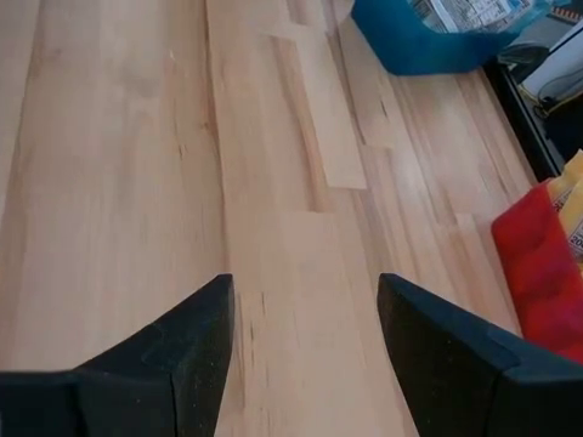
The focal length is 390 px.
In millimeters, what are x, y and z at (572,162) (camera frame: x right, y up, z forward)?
(232, 47, 335)

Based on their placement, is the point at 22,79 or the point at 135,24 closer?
the point at 22,79

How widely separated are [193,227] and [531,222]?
0.971 feet

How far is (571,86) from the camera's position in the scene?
7.188 ft

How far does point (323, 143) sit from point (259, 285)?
153 millimetres

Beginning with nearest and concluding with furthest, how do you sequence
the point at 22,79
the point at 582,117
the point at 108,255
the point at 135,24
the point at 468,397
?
the point at 468,397 → the point at 108,255 → the point at 22,79 → the point at 135,24 → the point at 582,117

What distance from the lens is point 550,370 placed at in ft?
0.195

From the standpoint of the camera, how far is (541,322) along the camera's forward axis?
1.120 feet

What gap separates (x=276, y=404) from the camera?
0.797ft

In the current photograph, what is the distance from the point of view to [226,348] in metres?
0.091

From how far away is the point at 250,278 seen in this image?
0.273 meters

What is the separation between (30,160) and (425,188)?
1.089ft

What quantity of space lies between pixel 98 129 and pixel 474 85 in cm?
46.0

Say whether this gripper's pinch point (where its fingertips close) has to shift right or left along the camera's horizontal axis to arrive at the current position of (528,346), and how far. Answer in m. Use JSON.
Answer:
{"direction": "right", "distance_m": 0.035}

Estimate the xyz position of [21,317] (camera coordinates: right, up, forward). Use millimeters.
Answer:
(-148, -54, 207)

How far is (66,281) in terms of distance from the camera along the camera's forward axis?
224 millimetres

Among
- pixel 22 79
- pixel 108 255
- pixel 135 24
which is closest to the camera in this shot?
pixel 108 255

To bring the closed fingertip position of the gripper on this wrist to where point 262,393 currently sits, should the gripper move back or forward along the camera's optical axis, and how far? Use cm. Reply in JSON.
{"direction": "forward", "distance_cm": 13.3}

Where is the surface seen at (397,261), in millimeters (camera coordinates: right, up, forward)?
(89, -36, 335)

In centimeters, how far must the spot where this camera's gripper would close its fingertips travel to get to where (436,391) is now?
4.2

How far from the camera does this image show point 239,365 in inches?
9.61

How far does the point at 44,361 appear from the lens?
20.3 cm

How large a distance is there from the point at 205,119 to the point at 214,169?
47 mm

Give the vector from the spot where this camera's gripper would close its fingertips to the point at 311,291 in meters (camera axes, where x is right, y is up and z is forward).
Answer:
(0.009, -0.035, 0.179)

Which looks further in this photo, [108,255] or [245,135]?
[245,135]

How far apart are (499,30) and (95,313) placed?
1.658 ft

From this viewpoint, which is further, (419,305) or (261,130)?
(261,130)
